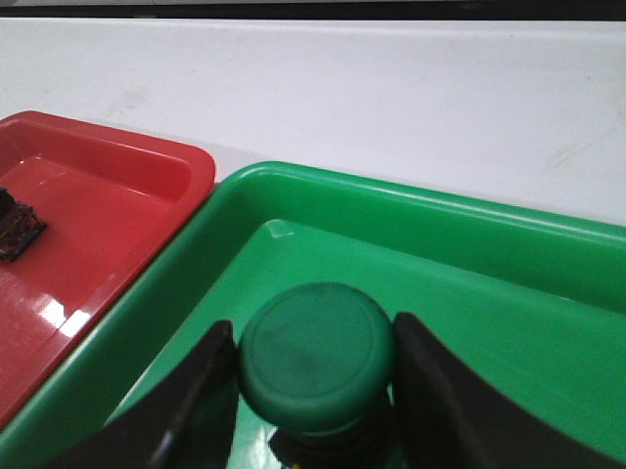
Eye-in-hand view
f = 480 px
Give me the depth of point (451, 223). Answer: 19.9 cm
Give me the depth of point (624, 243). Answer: 16.4 cm
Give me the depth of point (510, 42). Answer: 30.9 cm
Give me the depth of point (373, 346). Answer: 10.4 cm
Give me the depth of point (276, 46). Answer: 40.5 cm
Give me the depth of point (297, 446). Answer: 11.1 cm
